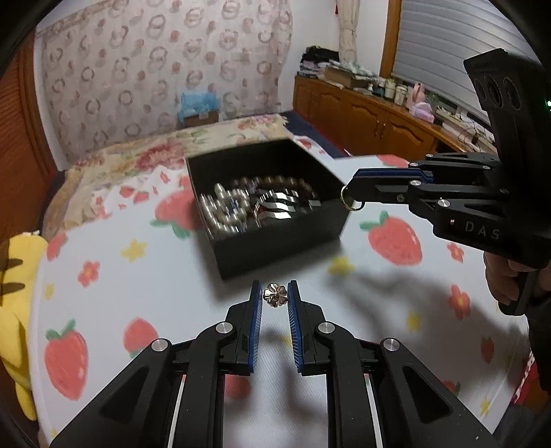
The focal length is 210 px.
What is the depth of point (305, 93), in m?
1.738
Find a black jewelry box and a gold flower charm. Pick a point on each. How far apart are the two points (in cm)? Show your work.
Black jewelry box: at (238, 254), depth ≈ 15.7 cm
Gold flower charm: at (274, 294), depth ≈ 12.6 cm
Gap across the image ≈ 3.5 cm
Depth gap = 15.7 − 12.6 = 3.1 cm
Straight-line distance = √(gap across the image² + depth gap²) = √(3.5² + 3.1²) = 4.7 cm
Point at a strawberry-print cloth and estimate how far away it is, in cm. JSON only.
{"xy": [396, 282], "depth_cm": 18.3}
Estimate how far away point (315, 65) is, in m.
1.505
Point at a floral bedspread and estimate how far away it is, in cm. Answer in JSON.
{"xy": [107, 167], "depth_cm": 79.0}
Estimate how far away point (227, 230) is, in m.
0.183
